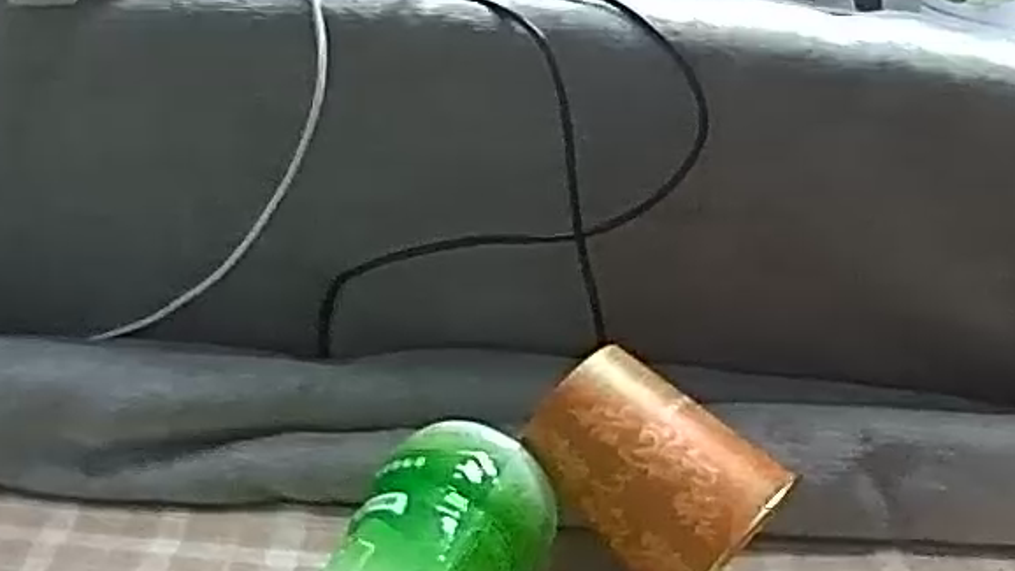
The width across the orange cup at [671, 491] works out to 5.8 cm.
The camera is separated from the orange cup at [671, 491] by 36.1 cm.
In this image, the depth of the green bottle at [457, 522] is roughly 34.3 cm.
